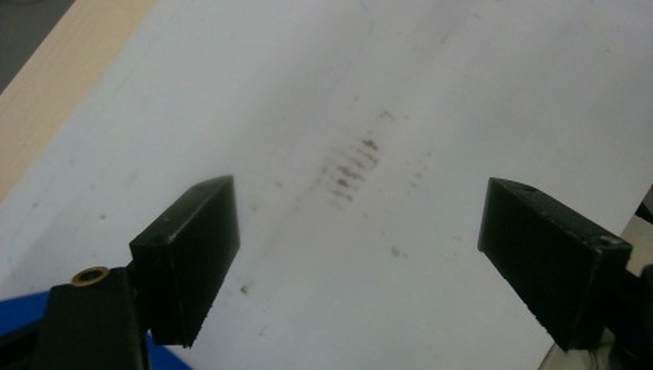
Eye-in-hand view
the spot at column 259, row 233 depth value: 0.315 metres
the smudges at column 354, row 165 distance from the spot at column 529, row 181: 0.164 metres
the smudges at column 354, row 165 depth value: 0.318 metres
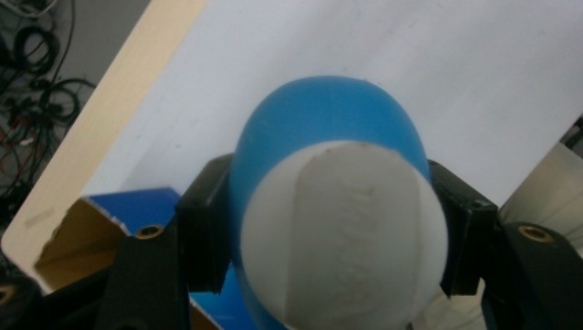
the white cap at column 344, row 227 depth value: 0.065 metres
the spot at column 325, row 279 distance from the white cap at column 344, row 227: 0.012 metres
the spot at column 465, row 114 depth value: 0.398 metres
